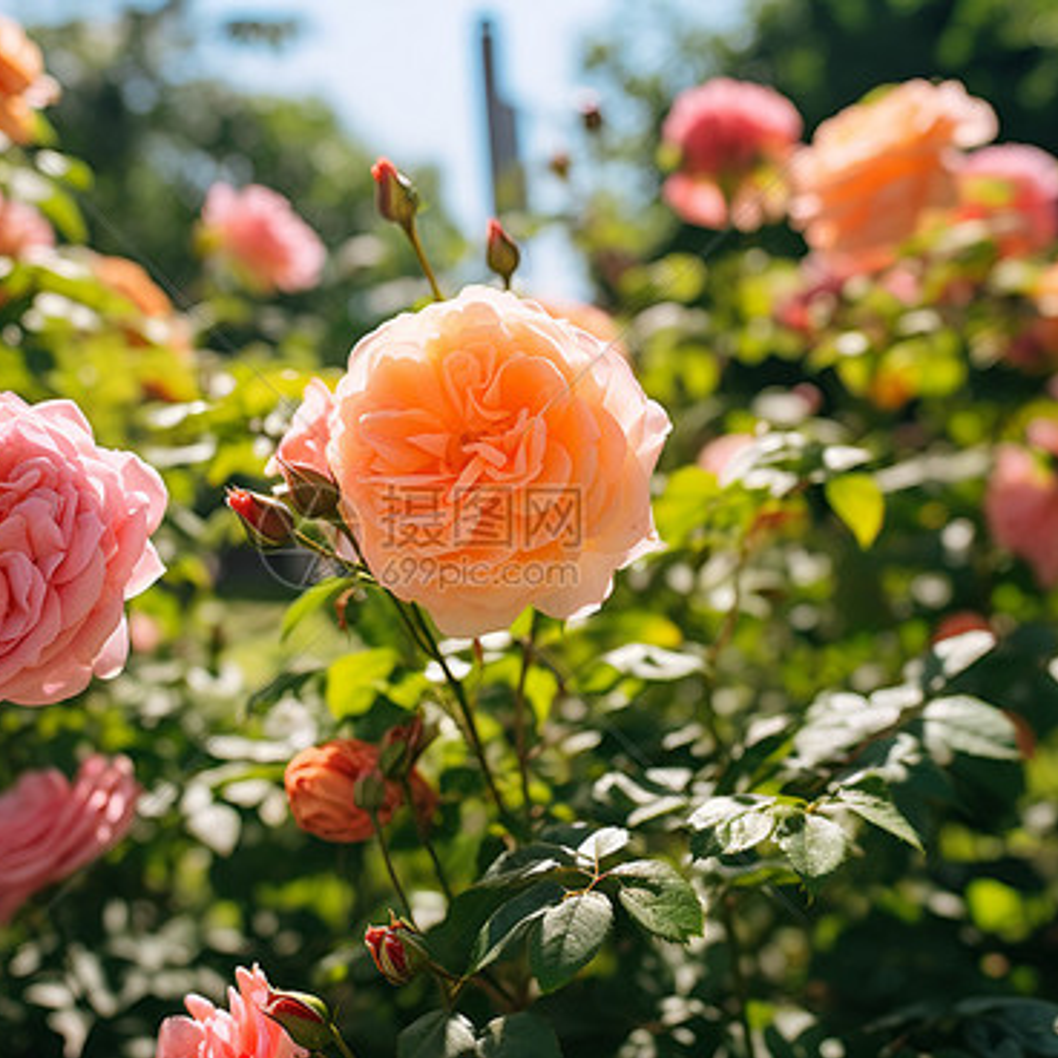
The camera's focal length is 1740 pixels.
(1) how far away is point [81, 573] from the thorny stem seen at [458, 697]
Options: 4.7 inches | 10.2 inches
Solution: 4.7 inches
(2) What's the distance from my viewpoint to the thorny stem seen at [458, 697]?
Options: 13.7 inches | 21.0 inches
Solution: 21.0 inches
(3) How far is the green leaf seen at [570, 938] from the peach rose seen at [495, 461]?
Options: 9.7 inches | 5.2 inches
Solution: 5.2 inches
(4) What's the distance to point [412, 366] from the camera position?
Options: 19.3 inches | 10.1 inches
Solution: 19.3 inches
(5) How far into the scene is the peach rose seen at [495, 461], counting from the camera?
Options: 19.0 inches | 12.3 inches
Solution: 19.0 inches
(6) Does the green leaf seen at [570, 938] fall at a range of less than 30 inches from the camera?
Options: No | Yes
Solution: Yes
